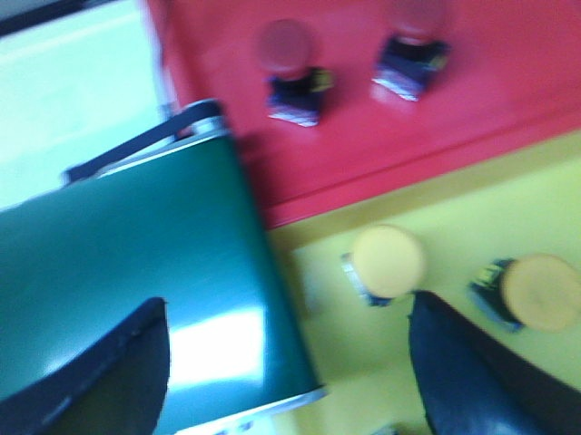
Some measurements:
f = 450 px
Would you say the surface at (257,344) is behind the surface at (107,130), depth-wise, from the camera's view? no
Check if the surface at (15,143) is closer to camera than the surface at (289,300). no
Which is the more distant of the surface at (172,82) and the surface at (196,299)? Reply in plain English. The surface at (172,82) is the farther one.
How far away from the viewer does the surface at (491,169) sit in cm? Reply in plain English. I'd estimate 29.6 centimetres.
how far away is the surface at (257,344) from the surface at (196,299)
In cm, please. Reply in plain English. Close to 4.1 centimetres.
